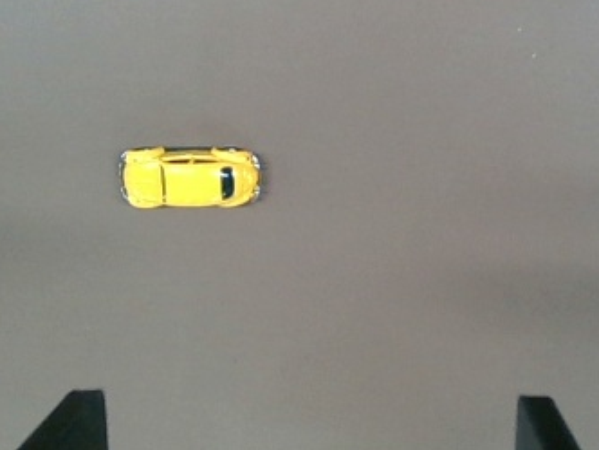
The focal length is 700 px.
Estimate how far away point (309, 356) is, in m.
0.59
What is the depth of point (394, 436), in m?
0.61
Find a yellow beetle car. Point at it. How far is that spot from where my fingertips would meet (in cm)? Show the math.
Where the fingertips would meet: at (317, 411), depth ≈ 16.4 cm
Yellow beetle car: at (192, 178), depth ≈ 53.2 cm
Forward = object depth − fingertip depth = 53.2 − 16.4 = 36.8 cm
Right of the fingertips ≈ -12.0 cm
Down from the fingertips ≈ -4.3 cm
Distance = √(forward² + right² + down²) = √(36.8² + (-12.0)² + (-4.3)²) = 38.9 cm
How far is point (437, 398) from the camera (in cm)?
60.1
